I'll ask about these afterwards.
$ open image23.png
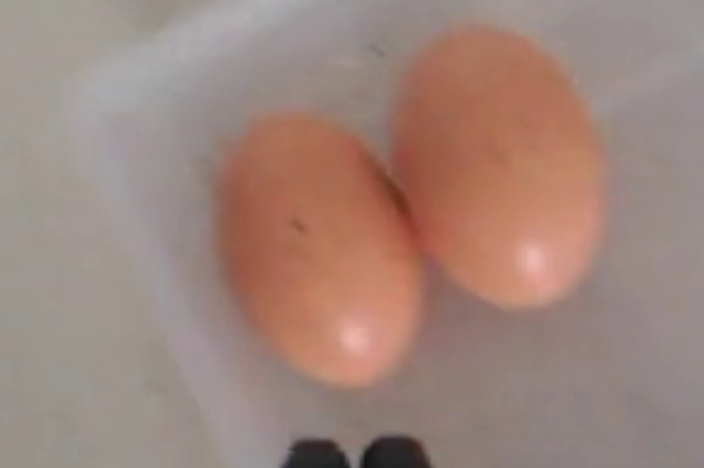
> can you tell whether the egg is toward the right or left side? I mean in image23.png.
right
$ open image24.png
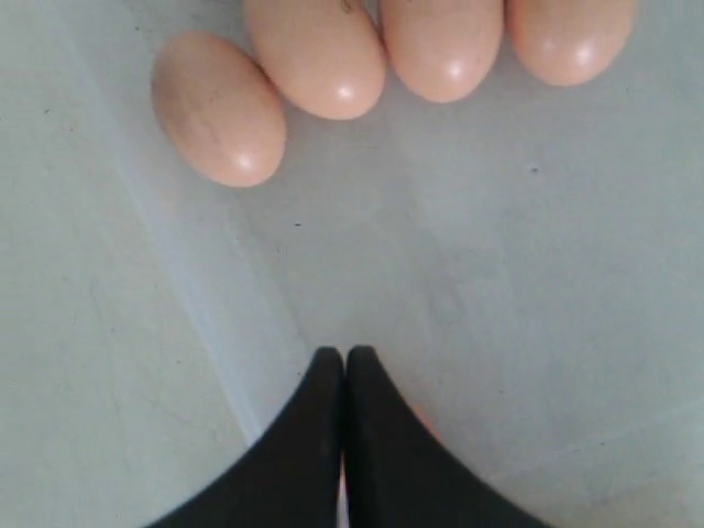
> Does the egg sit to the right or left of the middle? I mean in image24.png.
left
